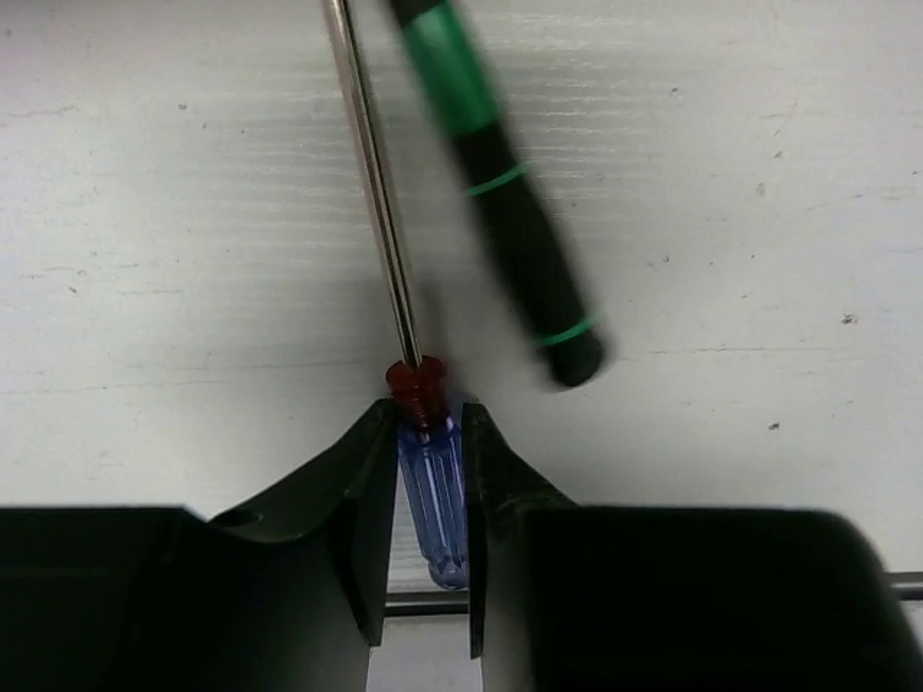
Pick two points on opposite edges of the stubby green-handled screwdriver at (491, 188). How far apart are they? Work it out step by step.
Real size ≈ 1.2 cm
Edges: (471, 197), (526, 175)
Size in pixels = √((526 − 471)² + (197 − 175)²) = 59 px
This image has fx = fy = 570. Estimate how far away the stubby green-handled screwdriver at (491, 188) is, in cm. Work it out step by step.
Depth = focal length × real size ÷ size in pixels = 570 × 1.2 ÷ 59 = 11.6 cm
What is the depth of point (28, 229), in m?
0.12
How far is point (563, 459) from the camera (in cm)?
16.1
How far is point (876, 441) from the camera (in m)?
0.16
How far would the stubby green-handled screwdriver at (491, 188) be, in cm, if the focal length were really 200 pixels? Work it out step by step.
Depth = focal length × real size ÷ size in pixels = 200 × 1.2 ÷ 59 = 4.1 cm
